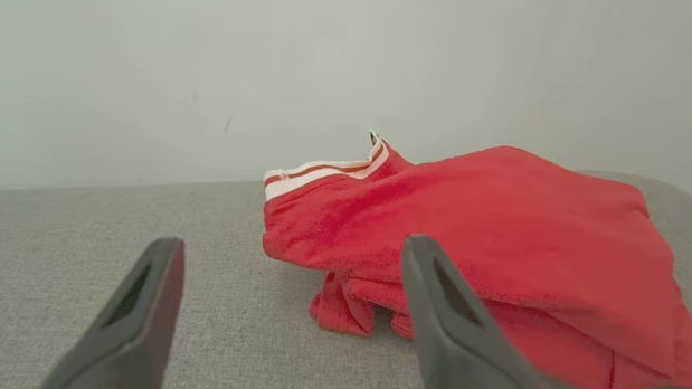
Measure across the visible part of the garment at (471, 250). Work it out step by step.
Physical size ≈ 20.9 cm
Edge pixels: (267, 199), (682, 303)
Size in the image = √((682 - 267)² + (303 - 199)²) = 428 px
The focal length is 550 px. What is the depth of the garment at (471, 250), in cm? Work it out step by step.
Distance = focal length · physical size / size in the image = 550 · 20.9 / 428 = 26.9 cm
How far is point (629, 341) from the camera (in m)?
0.236
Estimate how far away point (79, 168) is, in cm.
64.5
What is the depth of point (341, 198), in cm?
27.5
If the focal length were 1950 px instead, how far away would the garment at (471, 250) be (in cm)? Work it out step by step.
Distance = focal length · physical size / size in the image = 1950 · 20.9 / 428 = 95.2 cm
